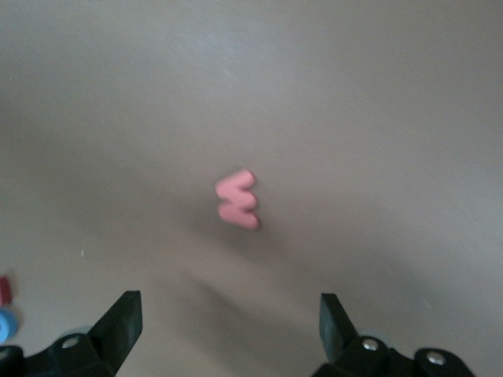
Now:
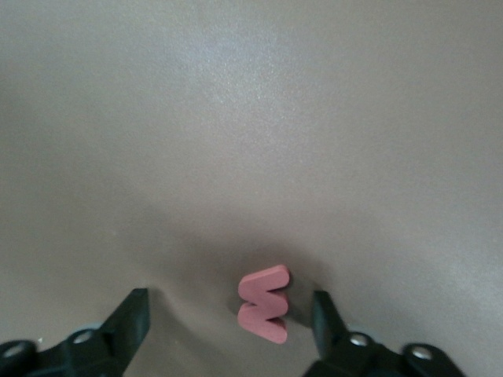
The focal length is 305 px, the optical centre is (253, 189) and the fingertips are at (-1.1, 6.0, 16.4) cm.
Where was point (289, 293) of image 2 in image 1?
[257, 192]
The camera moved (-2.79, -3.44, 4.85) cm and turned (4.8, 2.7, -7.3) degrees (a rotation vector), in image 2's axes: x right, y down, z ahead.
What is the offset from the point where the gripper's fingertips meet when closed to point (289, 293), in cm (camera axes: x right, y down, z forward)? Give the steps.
Same point in image 1: (257, 192)
Lens distortion: small
Corrected for the turn = (257, 192) rotated by (-4.8, -2.7, 7.3) degrees = (241, 217)
Shift in y = 217 - 293 = -76 px
Pixels from centre = 217 - 189 = 28 px
Depth = (focal length * move down - pixels from centre * move ahead) / shift = (305 * (-3.44) - 28 * 4.85) / (-76) = (-1049.2 - 135.8) / (-76) = -1185 / (-76) = 15.6 cm
Right of the camera = (x - centre x) * depth / focal length = (289 - 253) * 15.6 / 305 = 1.8 cm
Down from the camera = (y - centre y) * depth / focal length = (293 - 189) * 15.6 / 305 = 5.3 cm
From the fingertips = (right, down, depth) - fingertips = (1.8, 5.3, 15.6) - (-1.1, 6.0, 16.4) = (2.9, -0.7, -0.8) cm
Between the fingers? maybe
